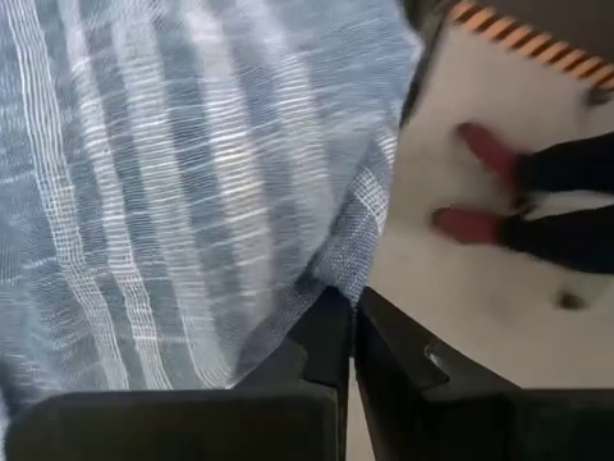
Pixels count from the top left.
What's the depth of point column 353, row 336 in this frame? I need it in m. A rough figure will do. Roughly 0.09 metres.
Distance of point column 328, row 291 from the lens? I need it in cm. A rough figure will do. Roughly 10 centimetres.
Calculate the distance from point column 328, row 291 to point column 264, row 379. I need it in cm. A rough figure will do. Roughly 4 centimetres.
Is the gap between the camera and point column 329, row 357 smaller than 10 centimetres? Yes.
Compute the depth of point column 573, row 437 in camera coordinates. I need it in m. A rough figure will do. Roughly 0.04 metres.
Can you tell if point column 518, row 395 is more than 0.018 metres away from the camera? Yes.
